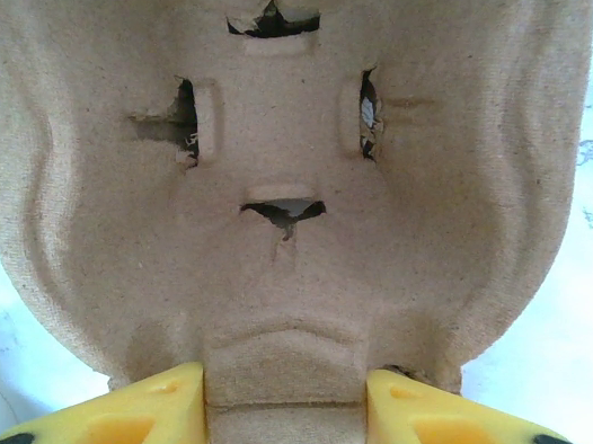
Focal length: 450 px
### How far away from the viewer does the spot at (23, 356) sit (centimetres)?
17.0 cm

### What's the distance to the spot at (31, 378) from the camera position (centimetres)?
17.1 cm

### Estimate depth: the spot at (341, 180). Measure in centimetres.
11.9 cm

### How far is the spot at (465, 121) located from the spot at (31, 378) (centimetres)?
18.1 cm

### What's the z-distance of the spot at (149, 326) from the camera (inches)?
3.6 in

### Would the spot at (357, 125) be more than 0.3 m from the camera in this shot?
nope

